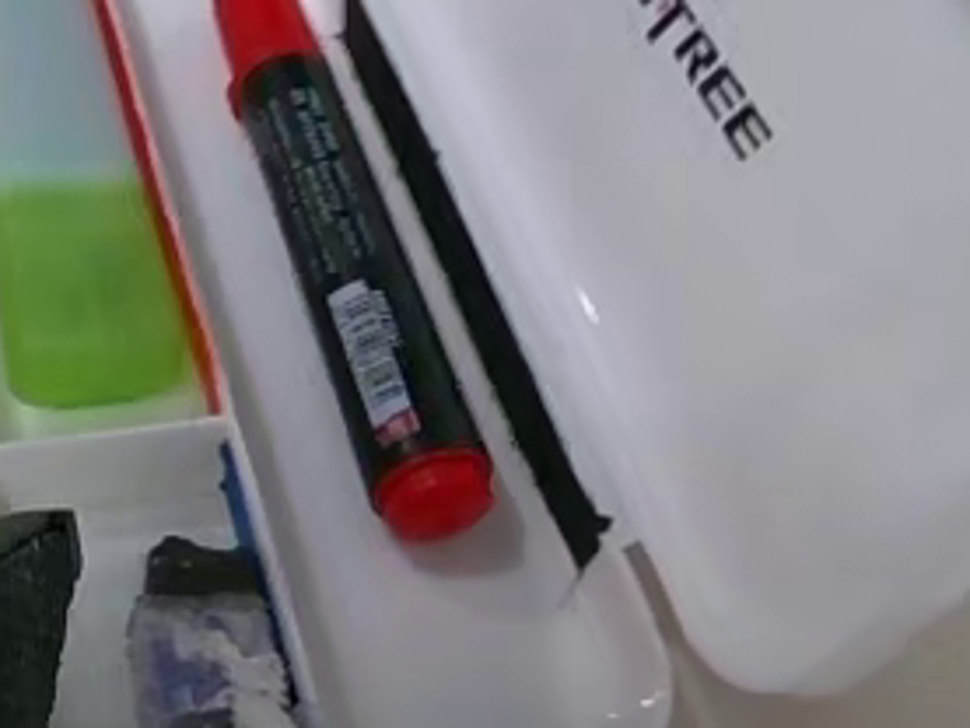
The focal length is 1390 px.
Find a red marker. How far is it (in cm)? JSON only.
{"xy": [407, 421], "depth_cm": 18.9}
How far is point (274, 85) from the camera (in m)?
0.23
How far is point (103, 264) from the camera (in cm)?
20.5
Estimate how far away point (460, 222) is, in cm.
22.6
